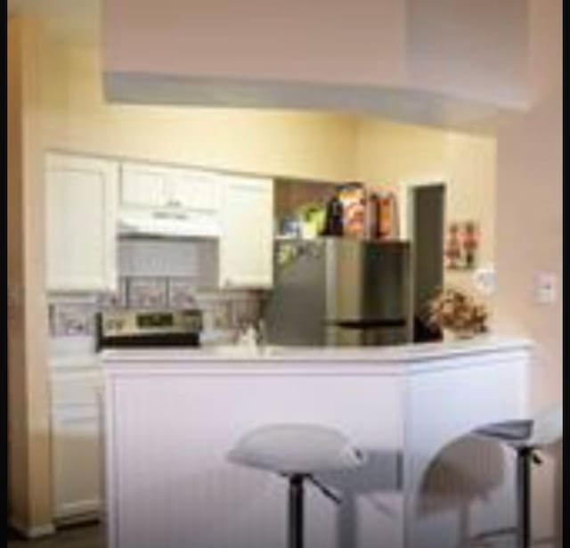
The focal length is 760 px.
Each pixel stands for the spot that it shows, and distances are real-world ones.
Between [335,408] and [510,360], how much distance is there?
3.10 ft

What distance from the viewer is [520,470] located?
276 centimetres

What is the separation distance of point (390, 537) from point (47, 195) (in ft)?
8.36

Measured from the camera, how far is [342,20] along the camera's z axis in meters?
3.00

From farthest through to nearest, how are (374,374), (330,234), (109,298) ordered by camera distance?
1. (330,234)
2. (109,298)
3. (374,374)

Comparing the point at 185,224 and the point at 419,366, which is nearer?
the point at 419,366

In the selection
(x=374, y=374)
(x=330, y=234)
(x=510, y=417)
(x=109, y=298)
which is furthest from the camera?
(x=330, y=234)

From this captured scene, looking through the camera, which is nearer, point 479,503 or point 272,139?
point 479,503

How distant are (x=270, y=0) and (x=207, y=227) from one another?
2.21m

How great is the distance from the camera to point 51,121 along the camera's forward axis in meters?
4.19

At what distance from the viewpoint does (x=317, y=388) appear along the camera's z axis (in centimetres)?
284

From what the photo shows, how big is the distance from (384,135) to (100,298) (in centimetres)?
250

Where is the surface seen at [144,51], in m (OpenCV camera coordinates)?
(-0.51, -0.82, 2.80)

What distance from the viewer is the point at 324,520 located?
115 inches

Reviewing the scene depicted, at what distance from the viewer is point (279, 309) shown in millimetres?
5473

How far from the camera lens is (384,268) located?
5352 millimetres

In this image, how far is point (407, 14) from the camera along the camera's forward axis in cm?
306

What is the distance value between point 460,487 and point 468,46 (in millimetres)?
1878

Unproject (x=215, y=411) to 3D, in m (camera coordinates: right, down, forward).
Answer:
(-0.25, 0.50, 2.79)

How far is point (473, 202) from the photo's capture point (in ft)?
14.1

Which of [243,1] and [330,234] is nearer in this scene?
[243,1]

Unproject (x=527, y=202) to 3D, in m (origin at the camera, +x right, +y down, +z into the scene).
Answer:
(1.10, -0.32, 3.46)

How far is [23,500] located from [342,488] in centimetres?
202
